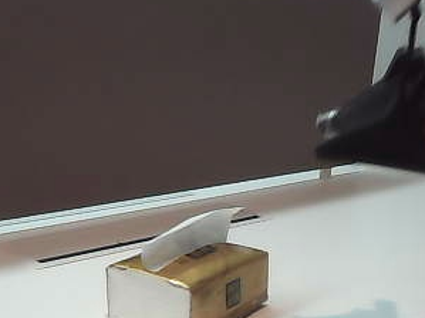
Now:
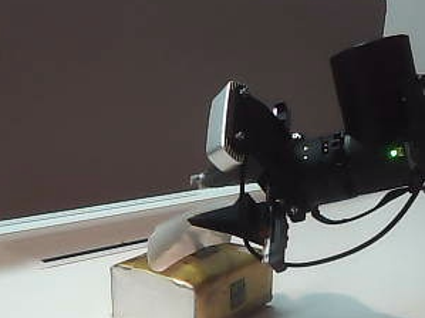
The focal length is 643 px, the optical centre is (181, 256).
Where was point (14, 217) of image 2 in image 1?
[13, 218]
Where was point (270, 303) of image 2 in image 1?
[266, 302]
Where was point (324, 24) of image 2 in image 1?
[319, 25]
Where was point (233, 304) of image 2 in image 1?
[229, 304]
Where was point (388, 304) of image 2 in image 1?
[383, 304]
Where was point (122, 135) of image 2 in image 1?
[118, 135]
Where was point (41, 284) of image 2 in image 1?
[37, 285]
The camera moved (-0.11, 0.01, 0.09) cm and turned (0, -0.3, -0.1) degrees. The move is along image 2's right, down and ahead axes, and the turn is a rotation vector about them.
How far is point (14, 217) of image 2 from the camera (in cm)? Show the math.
In image 1: (13, 218)
Lens distortion: small
Corrected for the turn = (13, 218) rotated by (0, 0.3, 0.1) degrees = (17, 218)
Disparity in x = 17 − 14 = 3 px, too small to triangulate
Estimated depth ≈ 85.6 cm
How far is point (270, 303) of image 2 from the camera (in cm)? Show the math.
In image 1: (266, 302)
Lens distortion: small
Corrected for the turn = (266, 302) rotated by (0, 0.3, 0.1) degrees = (269, 302)
Disparity in x = 269 − 270 = -1 px, too small to triangulate
Estimated depth ≈ 66.3 cm
